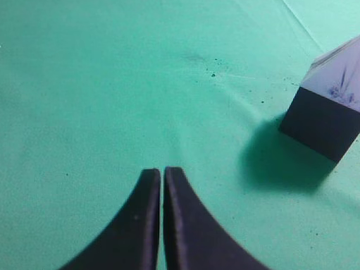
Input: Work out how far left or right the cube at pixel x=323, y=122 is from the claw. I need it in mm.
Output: Maybe 150 mm to the right.
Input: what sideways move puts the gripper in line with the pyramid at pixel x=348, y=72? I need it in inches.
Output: 6.5 in to the right or so.
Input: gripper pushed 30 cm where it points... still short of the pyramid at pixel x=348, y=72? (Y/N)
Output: N
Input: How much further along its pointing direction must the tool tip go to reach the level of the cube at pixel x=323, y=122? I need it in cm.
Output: 19.4 cm.
